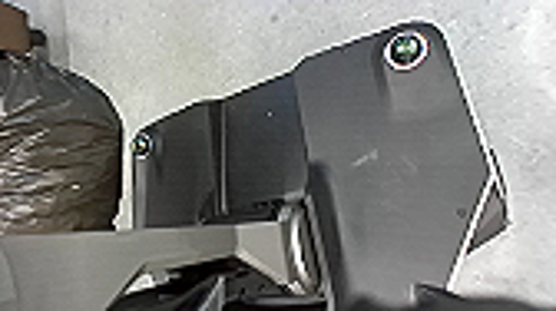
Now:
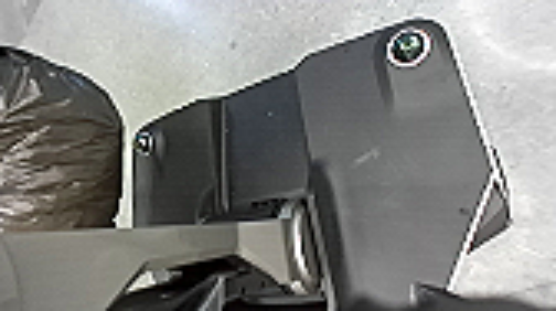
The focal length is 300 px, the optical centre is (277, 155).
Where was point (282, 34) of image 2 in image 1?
[328, 22]
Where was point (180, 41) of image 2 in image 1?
out of view
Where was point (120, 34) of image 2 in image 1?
out of view
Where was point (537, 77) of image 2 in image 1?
out of view
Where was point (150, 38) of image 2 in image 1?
out of view
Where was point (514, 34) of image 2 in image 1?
out of view
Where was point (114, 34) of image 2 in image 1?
out of view
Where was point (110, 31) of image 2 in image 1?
out of view
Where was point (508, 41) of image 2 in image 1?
out of view
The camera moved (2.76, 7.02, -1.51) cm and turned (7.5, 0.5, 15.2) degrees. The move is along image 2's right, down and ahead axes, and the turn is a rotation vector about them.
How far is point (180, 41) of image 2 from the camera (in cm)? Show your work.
Match in image 1: out of view, so can't triangulate
Depth ≈ 97.3 cm
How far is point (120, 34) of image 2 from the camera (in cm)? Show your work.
Match in image 1: out of view, so can't triangulate
Depth ≈ 111.1 cm
